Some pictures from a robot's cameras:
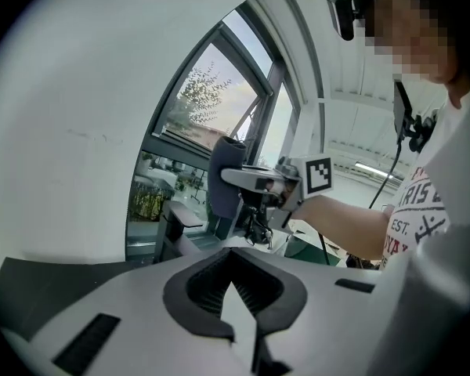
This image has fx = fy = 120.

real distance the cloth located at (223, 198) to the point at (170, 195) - 0.599 meters
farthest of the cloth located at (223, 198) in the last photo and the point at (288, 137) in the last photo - the point at (288, 137) in the last photo
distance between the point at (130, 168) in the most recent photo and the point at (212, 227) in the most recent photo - 0.988 meters
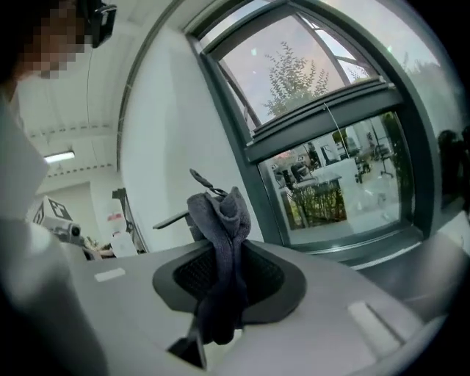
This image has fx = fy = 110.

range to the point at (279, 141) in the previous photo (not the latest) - 1.623 meters
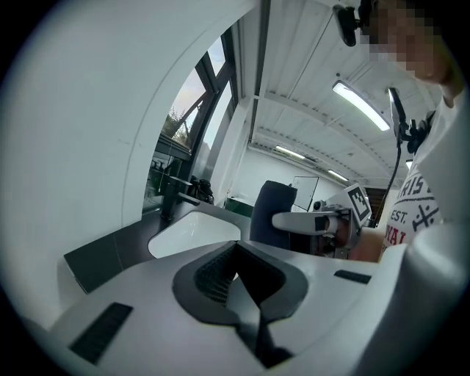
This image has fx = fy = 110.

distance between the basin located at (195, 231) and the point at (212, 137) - 1.846 meters
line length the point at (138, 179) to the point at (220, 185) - 1.728 meters
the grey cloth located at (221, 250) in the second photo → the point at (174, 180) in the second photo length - 0.337 meters
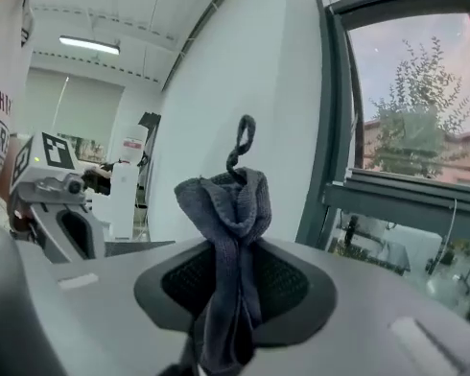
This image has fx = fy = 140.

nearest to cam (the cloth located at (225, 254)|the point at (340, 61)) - the cloth located at (225, 254)
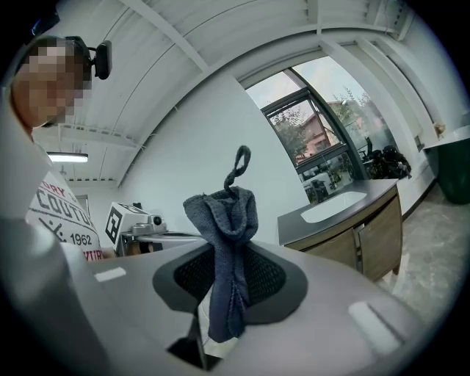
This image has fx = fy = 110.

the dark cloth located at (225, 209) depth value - 0.093 meters
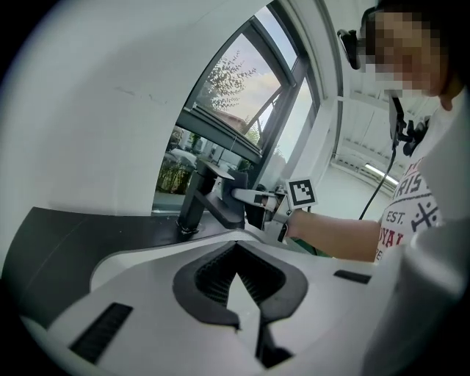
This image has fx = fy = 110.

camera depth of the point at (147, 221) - 0.224 meters
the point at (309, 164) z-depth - 1.422 meters
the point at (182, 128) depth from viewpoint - 0.532 meters
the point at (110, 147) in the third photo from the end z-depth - 2.922 meters
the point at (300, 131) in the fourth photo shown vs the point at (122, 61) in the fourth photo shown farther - the point at (122, 61) in the fourth photo shown
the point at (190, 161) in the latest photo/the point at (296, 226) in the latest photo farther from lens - the point at (190, 161) in the latest photo
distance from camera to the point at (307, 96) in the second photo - 0.352 meters
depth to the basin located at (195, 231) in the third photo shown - 0.453 meters
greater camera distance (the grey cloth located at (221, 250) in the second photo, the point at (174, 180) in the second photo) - the point at (174, 180) in the second photo
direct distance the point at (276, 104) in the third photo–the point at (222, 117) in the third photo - 1.179 meters
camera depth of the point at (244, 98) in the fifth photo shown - 1.088 meters
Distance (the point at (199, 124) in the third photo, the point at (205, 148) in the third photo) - 0.786 meters
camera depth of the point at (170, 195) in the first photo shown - 0.679 meters
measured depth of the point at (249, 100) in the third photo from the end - 0.330 meters
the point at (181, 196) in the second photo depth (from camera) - 0.345 meters
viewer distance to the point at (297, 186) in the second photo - 0.503 meters
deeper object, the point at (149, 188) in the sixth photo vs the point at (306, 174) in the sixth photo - the point at (306, 174) in the sixth photo
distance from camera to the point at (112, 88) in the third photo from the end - 2.501 meters
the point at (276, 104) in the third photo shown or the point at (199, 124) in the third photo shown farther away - the point at (276, 104) in the third photo shown
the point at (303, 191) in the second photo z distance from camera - 0.492 meters
